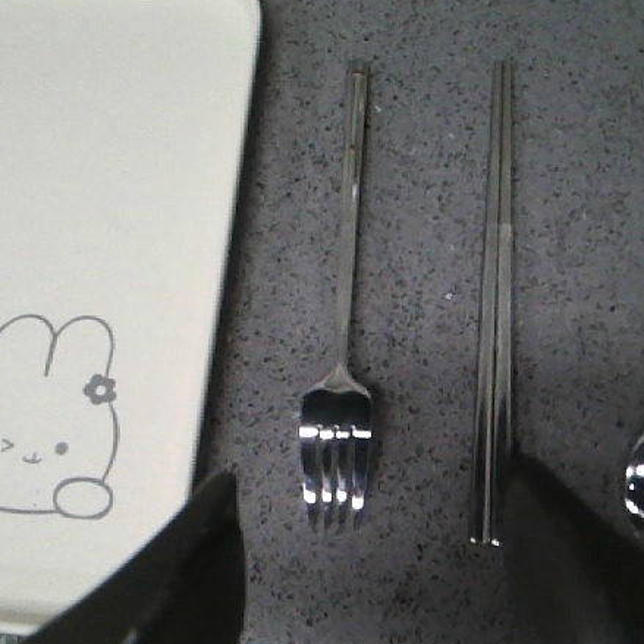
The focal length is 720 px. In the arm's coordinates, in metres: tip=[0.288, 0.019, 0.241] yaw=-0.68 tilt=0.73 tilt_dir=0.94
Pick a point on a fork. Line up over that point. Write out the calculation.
Fork: pixel (336, 404)
Spot straight below the gripper: (396, 560)
Gap right in the image ≈ -0.019 m
Gap up in the image ≈ 0.050 m
Image right, in the arm's axes = (cos(yaw), sin(yaw)) = (cos(-0.68), sin(-0.68)) = (0.778, -0.629)
Image up, in the arm's axes = (-sin(yaw), cos(yaw)) = (0.629, 0.778)
Move = gap right × image right + gap up × image up = -0.019 × (0.778, -0.629) + 0.050 × (0.629, 0.778) = (0.017, 0.051) m
Goal = tip + move = (0.288, 0.019) + (0.017, 0.051) = (0.305, 0.070) m
Distance to move = √(0.017² + 0.051²) = 0.054 m
Lined up already (within 0.02 m)? 0.054 ≥ 0.02, so no
